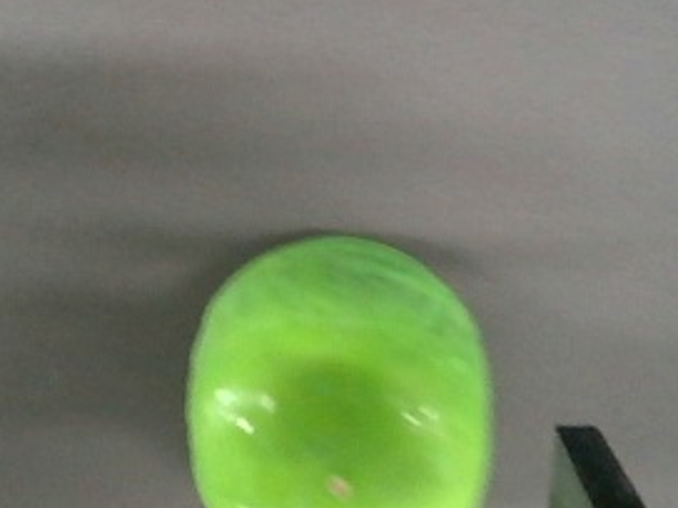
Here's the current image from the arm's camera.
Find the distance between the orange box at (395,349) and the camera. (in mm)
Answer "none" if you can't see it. none
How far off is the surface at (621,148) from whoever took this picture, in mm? 248 mm.
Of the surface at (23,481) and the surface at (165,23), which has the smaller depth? The closer one is the surface at (165,23).
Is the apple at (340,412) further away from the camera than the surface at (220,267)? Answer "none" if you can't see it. Nope
